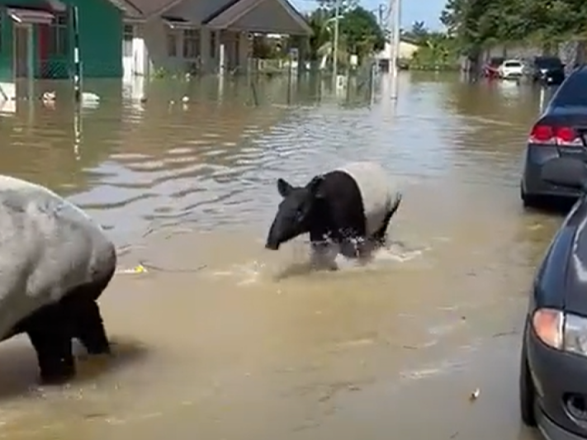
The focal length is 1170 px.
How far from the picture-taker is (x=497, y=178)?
1707cm

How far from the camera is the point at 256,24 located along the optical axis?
61.7 metres

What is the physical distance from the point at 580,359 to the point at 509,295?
4.71 metres

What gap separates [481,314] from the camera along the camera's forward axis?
849 cm

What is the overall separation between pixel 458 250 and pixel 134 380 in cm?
504

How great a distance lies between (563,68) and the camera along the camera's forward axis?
209ft

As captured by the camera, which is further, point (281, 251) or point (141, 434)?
point (281, 251)

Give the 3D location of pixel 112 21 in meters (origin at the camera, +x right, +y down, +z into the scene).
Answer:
(-7.58, -8.31, 48.95)

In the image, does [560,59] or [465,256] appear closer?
[465,256]

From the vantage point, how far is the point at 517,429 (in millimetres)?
5915

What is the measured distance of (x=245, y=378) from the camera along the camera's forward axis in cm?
685

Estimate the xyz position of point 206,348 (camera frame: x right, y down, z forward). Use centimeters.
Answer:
(-56, 83, 749)

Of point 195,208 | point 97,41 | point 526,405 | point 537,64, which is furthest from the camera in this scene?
point 537,64

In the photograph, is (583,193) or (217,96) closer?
(583,193)

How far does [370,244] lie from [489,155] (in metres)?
10.9

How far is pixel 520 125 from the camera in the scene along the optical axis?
29.2m

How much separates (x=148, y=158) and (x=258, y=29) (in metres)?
44.6

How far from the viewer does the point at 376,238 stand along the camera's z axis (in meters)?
10.6

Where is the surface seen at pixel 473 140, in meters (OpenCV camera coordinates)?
(3.68, -1.62, 23.92)

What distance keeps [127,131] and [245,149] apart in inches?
137

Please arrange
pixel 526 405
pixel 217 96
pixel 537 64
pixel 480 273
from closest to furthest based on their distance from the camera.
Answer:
pixel 526 405 → pixel 480 273 → pixel 217 96 → pixel 537 64

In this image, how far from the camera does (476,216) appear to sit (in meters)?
13.3

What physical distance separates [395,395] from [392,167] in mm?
11684
